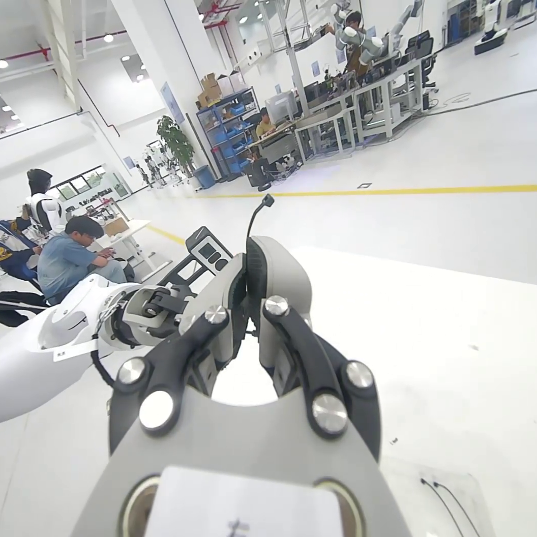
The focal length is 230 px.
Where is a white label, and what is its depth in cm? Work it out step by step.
Location: (195, 502)
Edge pixels: (154, 501), (337, 501)
Apparent size = 337 - 154 = 183 px
Actual size ≈ 3.5 cm
Distance = focal length · actual size / apparent size = 230 · 3.5 / 183 = 4.4 cm
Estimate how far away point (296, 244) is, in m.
2.17
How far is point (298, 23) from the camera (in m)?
3.77
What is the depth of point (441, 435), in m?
0.31
